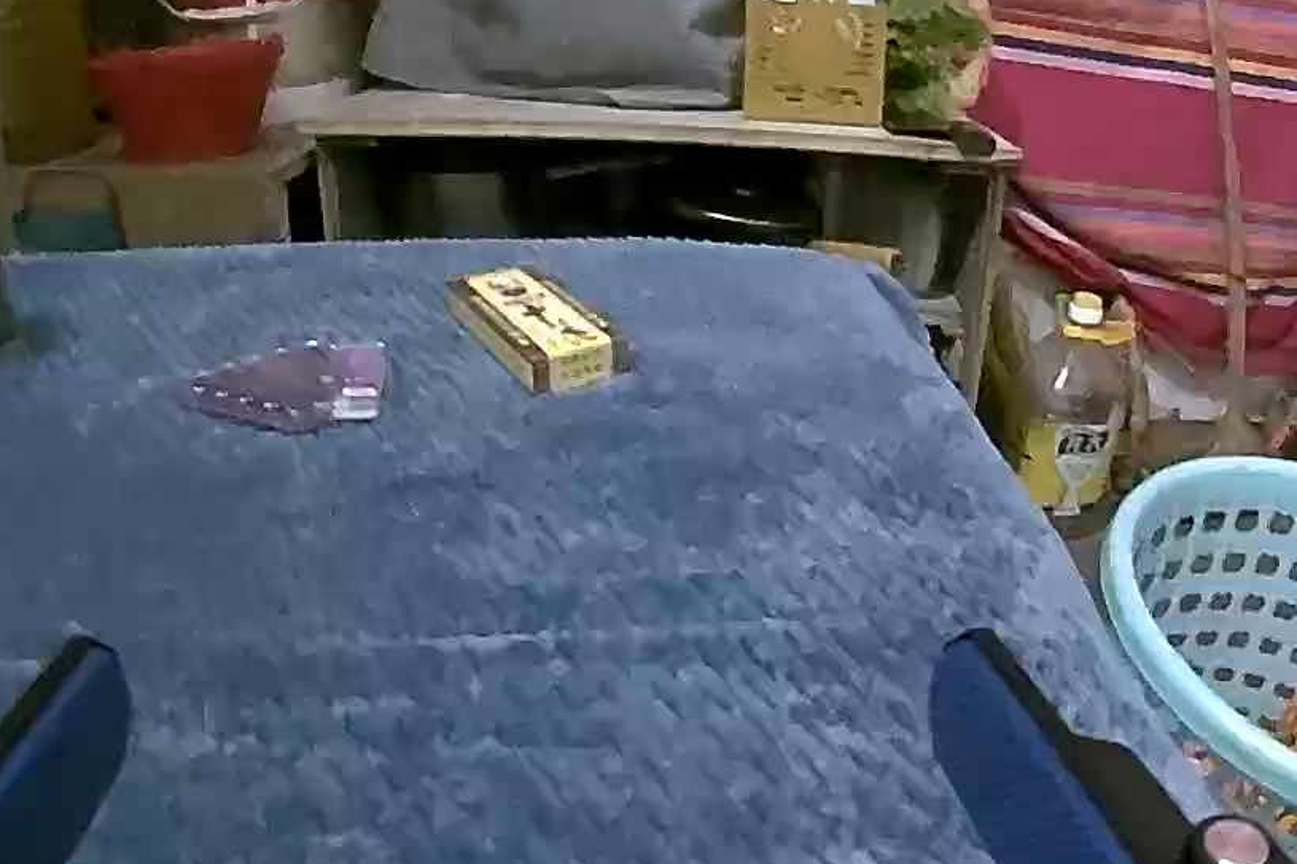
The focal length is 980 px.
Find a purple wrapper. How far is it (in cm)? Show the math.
Location: (295, 385)
Opposite edges: (192, 406), (389, 374)
Apparent size = √((389 − 192)² + (406 − 374)²) = 200 px
Actual size ≈ 10.7 cm
Distance from the camera = focal length × actual size / apparent size = 980 × 10.7 / 200 = 52.4 cm
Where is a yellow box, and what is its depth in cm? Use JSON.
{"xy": [533, 330], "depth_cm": 53.6}
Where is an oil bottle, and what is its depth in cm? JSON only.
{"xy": [1079, 406], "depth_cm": 117.2}
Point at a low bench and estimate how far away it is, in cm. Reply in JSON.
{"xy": [650, 136], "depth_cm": 97.2}
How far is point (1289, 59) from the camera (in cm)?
116.2
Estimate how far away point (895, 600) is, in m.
0.331
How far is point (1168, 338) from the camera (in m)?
1.339
